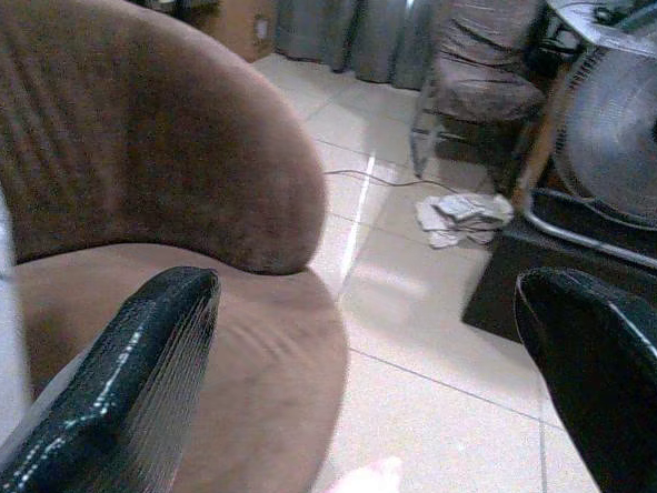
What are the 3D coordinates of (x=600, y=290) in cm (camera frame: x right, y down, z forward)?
(4.9, 0.8, 8.1)

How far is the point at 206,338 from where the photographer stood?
0.10 metres

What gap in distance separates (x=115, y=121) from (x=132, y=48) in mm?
107

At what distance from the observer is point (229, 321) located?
606 mm

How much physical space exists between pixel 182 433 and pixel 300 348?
0.53 metres

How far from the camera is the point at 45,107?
63.2 centimetres

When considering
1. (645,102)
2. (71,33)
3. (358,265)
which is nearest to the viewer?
(71,33)

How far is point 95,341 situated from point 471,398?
106.6cm

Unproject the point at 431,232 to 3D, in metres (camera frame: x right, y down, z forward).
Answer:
(0.342, -0.045, 1.506)

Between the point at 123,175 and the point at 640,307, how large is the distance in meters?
0.73

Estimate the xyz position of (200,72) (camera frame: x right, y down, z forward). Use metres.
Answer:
(-0.182, -0.247, 0.647)

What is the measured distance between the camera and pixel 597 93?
0.94 m

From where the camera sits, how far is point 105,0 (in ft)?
2.17

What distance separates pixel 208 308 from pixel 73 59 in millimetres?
695

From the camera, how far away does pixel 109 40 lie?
0.65 meters

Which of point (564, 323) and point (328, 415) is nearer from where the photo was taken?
point (564, 323)

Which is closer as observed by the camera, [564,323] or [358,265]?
[564,323]

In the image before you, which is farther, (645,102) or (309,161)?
(645,102)

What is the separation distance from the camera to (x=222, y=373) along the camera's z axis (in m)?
0.53

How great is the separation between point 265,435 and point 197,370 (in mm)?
447

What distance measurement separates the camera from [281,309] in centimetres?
65.5

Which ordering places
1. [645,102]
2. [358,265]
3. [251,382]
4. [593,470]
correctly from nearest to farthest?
1. [593,470]
2. [251,382]
3. [645,102]
4. [358,265]

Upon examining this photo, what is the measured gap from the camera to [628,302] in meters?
0.08
